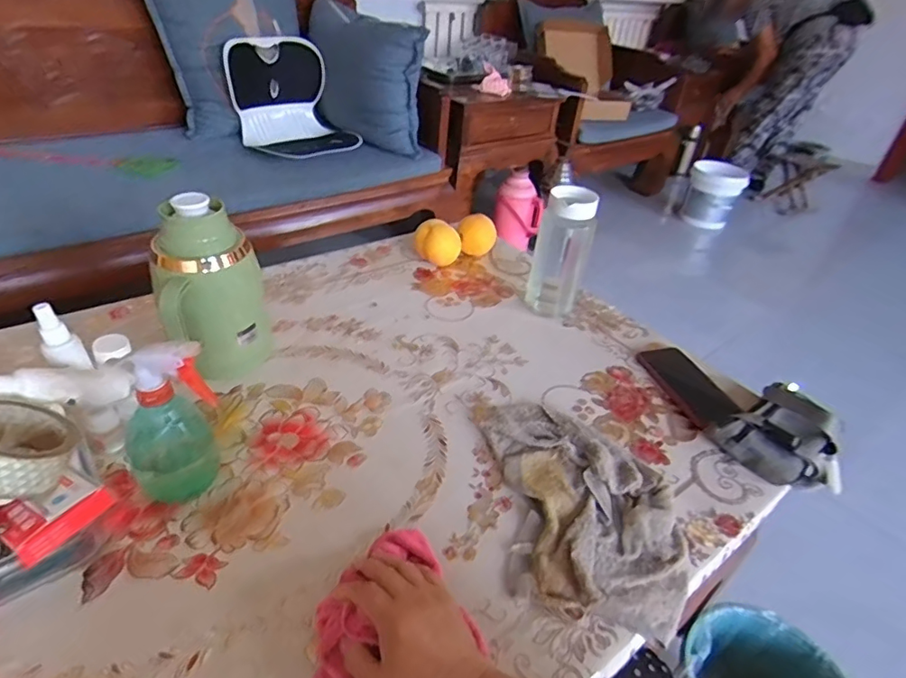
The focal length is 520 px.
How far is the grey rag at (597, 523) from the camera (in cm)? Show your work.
Edge pixels: (479, 414), (663, 645)
Actual size ≈ 33.4 cm
Size in the image = √((663 - 479)² + (645 - 414)²) = 295 px
Distance from the camera = focal length × actual size / size in the image = 520 × 33.4 / 295 = 58.9 cm
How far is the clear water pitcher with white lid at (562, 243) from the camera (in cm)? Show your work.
Edge pixels: (579, 186), (542, 315)
Actual size ≈ 22.3 cm
Size in the image = √((579 - 542)² + (315 - 186)²) = 134 px
Distance from the camera = focal length × actual size / size in the image = 520 × 22.3 / 134 = 86.5 cm
